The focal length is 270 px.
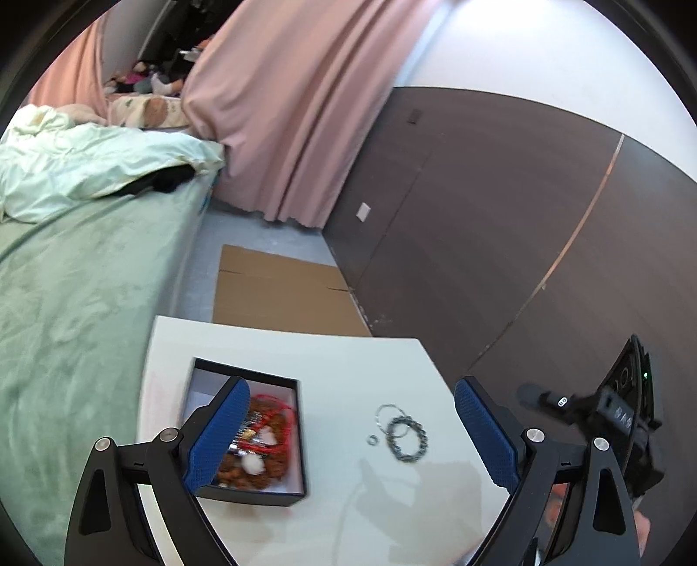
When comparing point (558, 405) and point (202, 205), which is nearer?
point (558, 405)

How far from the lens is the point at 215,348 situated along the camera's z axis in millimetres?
297

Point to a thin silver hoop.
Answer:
(389, 412)

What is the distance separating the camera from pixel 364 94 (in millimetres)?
1237

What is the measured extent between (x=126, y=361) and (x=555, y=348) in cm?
84.2

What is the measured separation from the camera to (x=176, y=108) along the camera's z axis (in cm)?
99.1

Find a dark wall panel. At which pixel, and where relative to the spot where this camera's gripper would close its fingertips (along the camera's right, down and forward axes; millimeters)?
[478,244], offset (419, -226, 662)

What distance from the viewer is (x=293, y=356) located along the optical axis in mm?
348

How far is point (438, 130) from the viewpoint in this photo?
987 mm

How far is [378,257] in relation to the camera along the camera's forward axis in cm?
126.4

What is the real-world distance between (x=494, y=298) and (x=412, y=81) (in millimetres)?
1426

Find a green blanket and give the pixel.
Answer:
(79,305)

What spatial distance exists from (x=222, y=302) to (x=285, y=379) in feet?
2.812

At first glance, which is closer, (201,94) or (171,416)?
(171,416)

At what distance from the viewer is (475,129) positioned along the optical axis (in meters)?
0.810

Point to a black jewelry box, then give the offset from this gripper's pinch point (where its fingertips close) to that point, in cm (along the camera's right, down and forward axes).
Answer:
(295,440), offset (-4.8, 8.6, 8.0)

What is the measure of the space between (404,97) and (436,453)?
1.709 metres

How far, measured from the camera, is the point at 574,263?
1.672 feet

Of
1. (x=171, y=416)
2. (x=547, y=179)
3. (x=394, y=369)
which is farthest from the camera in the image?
(x=547, y=179)

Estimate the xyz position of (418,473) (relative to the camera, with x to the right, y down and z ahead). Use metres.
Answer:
(0.083, 0.211, 0.275)

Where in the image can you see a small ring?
[373,440]

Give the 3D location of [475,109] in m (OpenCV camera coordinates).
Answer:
(0.514, -0.797, 0.800)

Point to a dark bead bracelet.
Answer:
(409, 439)
